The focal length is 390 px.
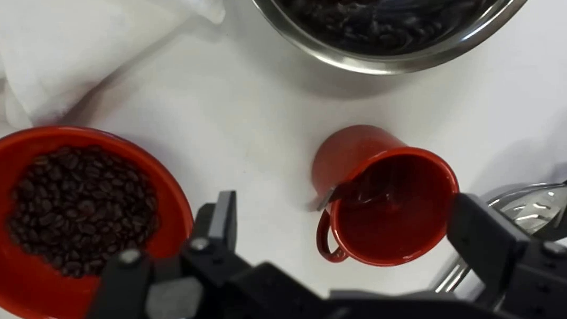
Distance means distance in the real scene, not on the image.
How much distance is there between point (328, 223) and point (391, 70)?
15.0cm

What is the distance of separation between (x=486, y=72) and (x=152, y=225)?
302 millimetres

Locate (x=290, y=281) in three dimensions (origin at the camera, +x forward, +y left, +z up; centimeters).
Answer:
(9.2, -0.2, -2.9)

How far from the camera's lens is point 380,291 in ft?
1.291

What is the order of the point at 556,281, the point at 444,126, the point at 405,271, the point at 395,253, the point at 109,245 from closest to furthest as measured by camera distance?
1. the point at 556,281
2. the point at 395,253
3. the point at 109,245
4. the point at 444,126
5. the point at 405,271

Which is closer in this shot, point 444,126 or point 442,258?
point 444,126

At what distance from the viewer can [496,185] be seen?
365 millimetres

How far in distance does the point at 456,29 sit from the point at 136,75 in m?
0.226

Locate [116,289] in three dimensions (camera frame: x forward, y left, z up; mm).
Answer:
(92, 40, -31)

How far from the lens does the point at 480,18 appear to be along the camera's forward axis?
258 millimetres

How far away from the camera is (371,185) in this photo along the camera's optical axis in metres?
0.327

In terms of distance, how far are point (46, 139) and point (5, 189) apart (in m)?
0.059

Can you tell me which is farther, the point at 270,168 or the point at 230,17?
the point at 270,168

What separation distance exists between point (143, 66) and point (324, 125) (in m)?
0.148

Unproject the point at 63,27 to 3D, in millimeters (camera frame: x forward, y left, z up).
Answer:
(227, 132, 79)

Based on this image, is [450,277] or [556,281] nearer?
[556,281]

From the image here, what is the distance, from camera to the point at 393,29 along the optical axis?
0.908 feet

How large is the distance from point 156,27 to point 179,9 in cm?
2.1

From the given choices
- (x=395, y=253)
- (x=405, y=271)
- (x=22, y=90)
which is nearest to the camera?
(x=22, y=90)

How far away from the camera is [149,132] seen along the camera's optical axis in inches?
11.78

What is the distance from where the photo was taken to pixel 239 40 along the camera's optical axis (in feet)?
0.945

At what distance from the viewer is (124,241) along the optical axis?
310 millimetres

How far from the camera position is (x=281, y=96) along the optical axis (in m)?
0.308
